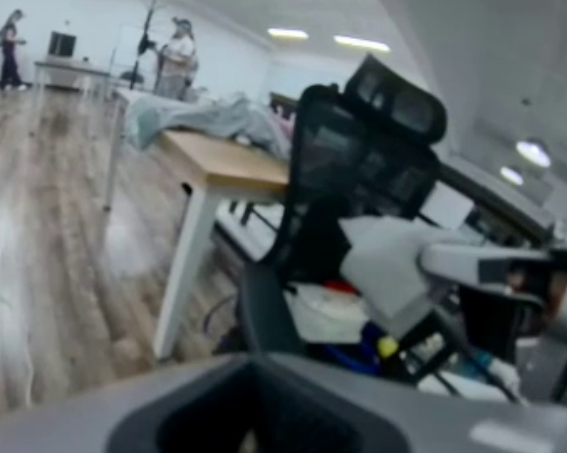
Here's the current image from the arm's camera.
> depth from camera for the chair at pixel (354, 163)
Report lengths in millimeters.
665 millimeters or so.
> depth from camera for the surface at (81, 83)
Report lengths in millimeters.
3575 millimeters or so.
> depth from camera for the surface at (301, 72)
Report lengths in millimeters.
5480 millimeters or so.
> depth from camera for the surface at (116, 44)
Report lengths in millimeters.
3586 millimeters or so.
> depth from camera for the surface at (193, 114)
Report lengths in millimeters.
741 millimeters or so.
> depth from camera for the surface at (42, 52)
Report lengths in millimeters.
2798 millimeters or so.
